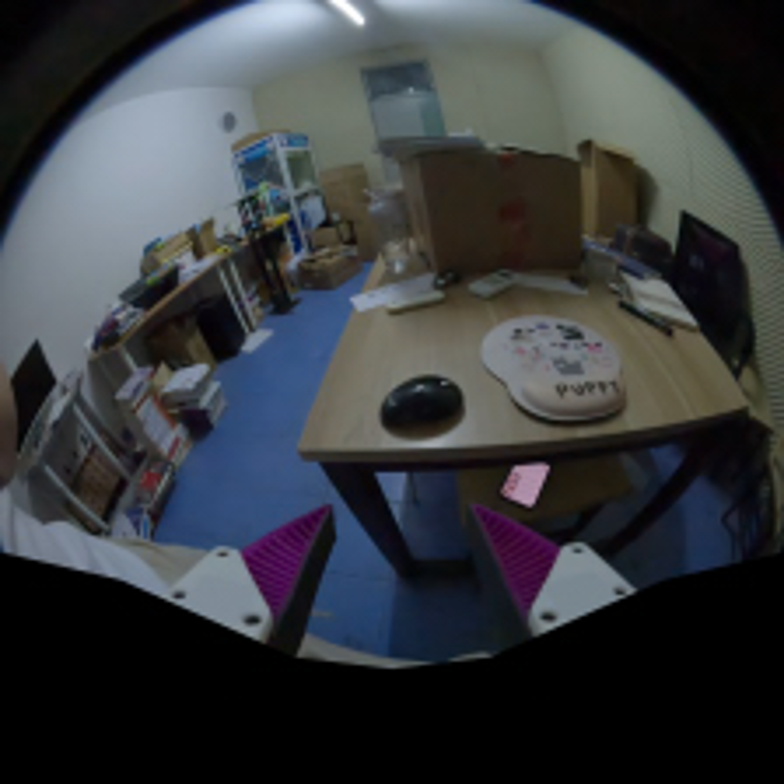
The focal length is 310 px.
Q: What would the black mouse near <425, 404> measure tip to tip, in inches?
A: 4.0 inches
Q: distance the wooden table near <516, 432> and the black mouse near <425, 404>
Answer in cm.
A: 11.2 centimetres
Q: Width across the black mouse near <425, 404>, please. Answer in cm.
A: 5.9 centimetres
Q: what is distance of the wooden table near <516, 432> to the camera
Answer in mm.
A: 333 millimetres
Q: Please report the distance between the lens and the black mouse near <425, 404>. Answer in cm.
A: 35.8 centimetres
